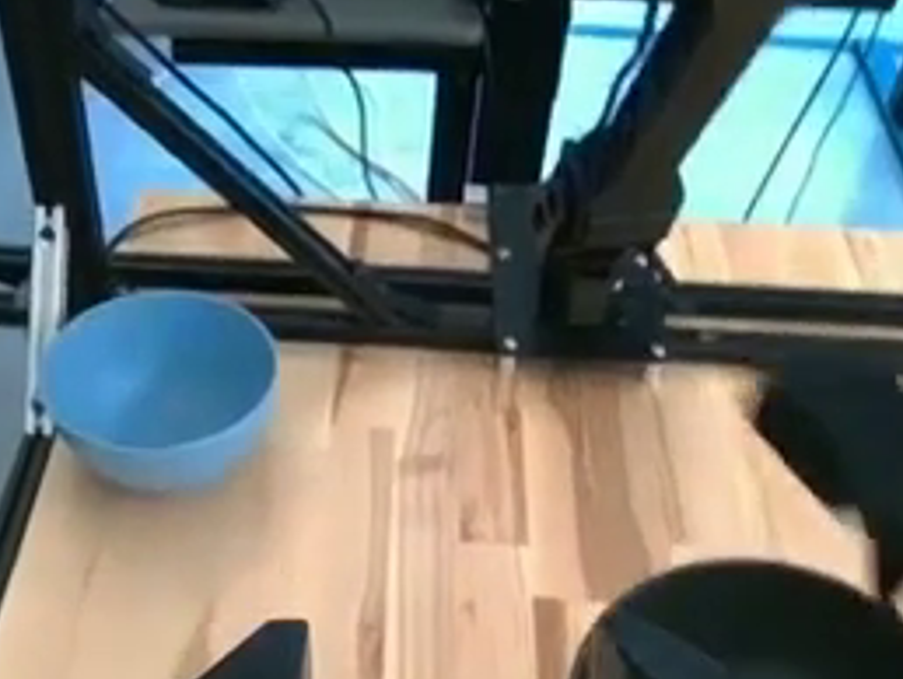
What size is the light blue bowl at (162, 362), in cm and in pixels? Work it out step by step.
True size ≈ 14.8 cm
Edge pixels: (43, 392), (274, 392)
Apparent size = 274 - 43 = 231 px
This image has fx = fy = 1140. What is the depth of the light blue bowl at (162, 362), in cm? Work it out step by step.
Distance = focal length · true size / apparent size = 1140 · 14.8 / 231 = 73.0 cm
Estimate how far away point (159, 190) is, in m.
0.984
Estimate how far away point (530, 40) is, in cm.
111.4
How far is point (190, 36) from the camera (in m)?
1.090
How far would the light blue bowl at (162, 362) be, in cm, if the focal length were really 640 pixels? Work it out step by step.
Distance = focal length · true size / apparent size = 640 · 14.8 / 231 = 41.0 cm
